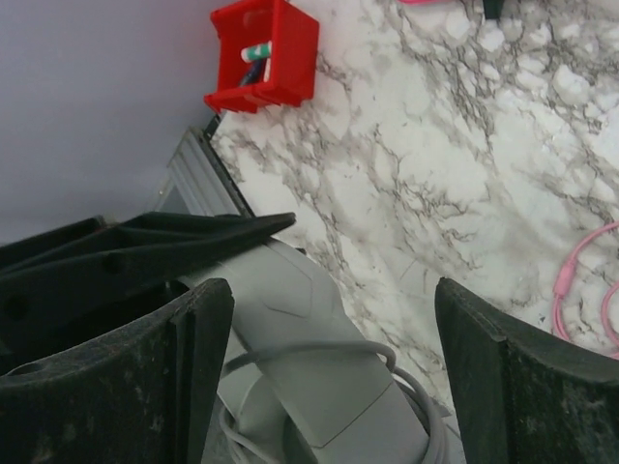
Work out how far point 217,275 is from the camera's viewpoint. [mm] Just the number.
175
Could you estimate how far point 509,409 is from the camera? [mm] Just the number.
79
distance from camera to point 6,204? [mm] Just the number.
674
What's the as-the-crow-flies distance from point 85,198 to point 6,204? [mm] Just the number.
106
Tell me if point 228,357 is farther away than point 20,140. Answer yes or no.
no
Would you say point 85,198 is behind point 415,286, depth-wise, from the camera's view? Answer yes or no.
yes
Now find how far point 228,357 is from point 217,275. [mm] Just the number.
33
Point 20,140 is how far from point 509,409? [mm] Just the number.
710
